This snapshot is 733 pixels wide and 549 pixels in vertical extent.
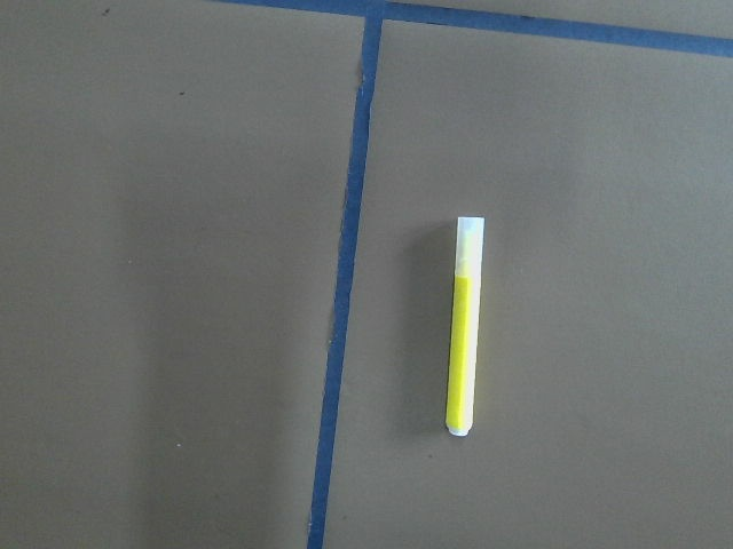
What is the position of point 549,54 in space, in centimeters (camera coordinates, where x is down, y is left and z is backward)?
(-12.8, -10.6, -31.0)

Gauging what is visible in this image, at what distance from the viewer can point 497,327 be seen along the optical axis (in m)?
0.325

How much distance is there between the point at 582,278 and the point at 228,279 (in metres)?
0.216

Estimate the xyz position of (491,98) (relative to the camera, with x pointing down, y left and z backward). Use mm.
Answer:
(-103, -73, -313)

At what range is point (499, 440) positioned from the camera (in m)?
0.331

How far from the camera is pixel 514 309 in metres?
0.324

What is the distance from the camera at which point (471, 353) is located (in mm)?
319

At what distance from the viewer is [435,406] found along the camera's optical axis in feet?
1.082

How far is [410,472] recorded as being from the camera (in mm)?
334

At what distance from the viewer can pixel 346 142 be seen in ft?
1.038

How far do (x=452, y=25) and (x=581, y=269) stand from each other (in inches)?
6.44

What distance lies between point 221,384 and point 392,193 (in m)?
0.159

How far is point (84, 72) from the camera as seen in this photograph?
316 mm

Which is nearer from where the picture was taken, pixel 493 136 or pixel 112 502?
pixel 493 136

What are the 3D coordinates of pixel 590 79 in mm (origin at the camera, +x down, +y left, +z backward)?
(-114, -131, -311)

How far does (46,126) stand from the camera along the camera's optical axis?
1.046 feet

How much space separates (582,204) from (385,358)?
151 mm

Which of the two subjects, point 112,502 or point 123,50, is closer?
point 123,50

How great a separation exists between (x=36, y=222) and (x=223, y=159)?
123 millimetres

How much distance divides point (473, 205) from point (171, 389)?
8.63 inches
